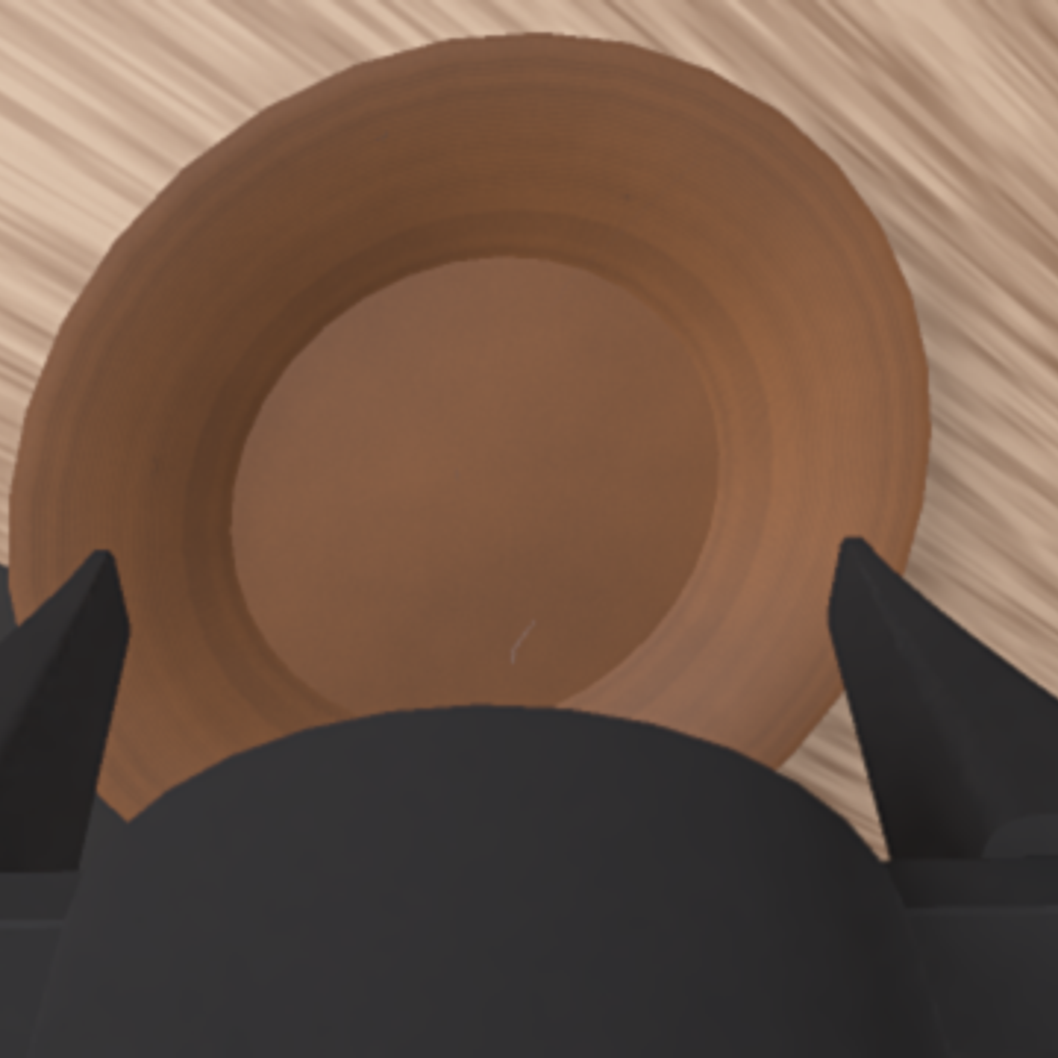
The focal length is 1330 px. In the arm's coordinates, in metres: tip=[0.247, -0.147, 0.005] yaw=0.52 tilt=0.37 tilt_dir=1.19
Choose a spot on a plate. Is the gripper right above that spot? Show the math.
Plate: at (480, 409)
Where the gripper would land: (379, 442)
Gap right in the picture ~ 0.017 m
Gap up in the picture ~ 0.003 m
Picture right, in the arm's axes = (cos(yaw), sin(yaw)) = (cos(0.52), sin(0.52)) = (0.868, 0.497)
Picture up, in the arm's axes = (-sin(yaw), cos(yaw)) = (-0.497, 0.868)
Move = gap right * picture right + gap up * picture up = 0.017 * (0.868, 0.497) + 0.003 * (-0.497, 0.868) = (0.013, 0.011) m
Target = tip + move = (0.247, -0.147) + (0.013, 0.011) = (0.260, -0.136) m
Distance to move = sqrt(0.013**2 + 0.011**2) = 0.017 m
Lined up (within 0.02 m)? 0.017 < 0.02, so yes
